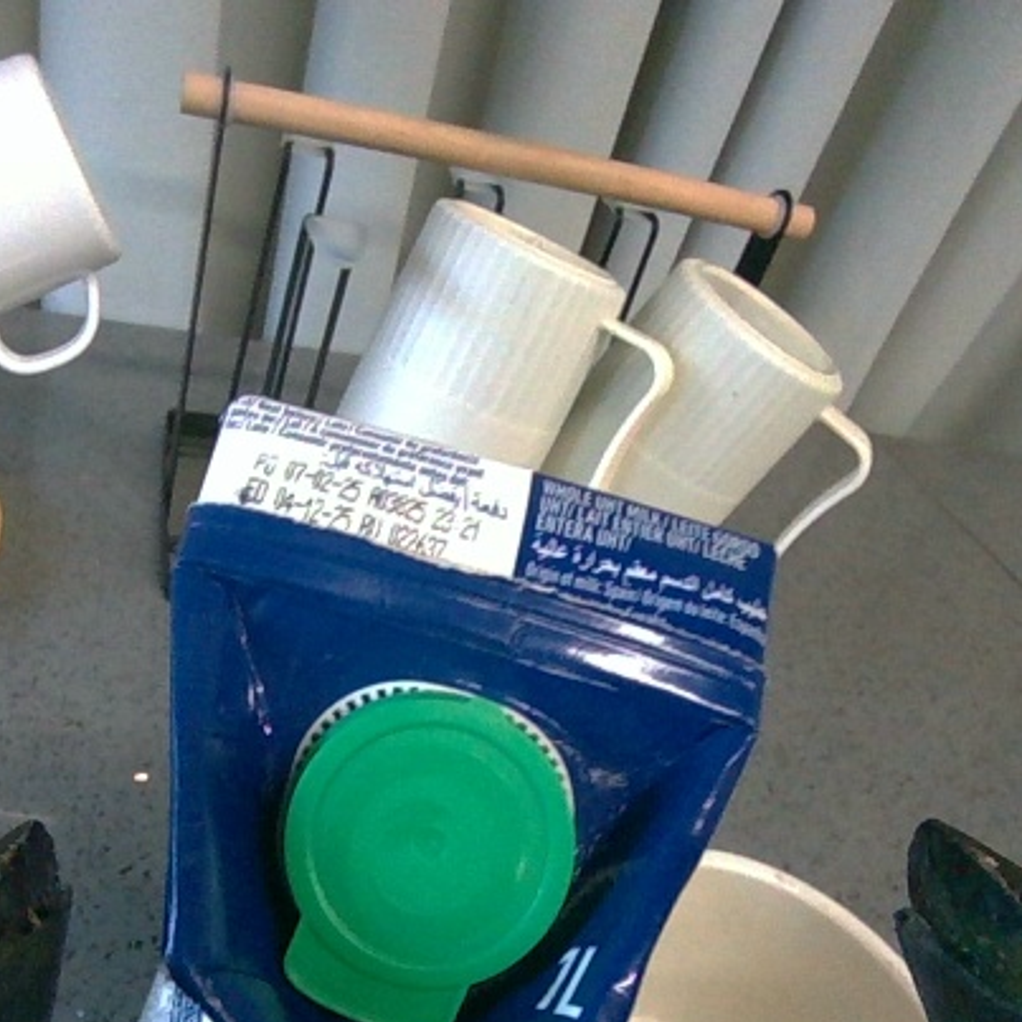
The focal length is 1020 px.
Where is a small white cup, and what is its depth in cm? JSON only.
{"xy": [495, 323], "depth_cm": 33.3}
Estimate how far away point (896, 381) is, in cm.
70.7
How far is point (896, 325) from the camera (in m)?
0.677
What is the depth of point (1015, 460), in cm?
81.6
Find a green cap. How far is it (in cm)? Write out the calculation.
Pixel: (429, 817)
Opposite edges: (287, 863), (571, 863)
Size in the image = 571 - 287 = 284 px
Actual size ≈ 2.9 cm
Depth = focal length × actual size / size in the image = 1020 × 2.9 / 284 = 10.4 cm
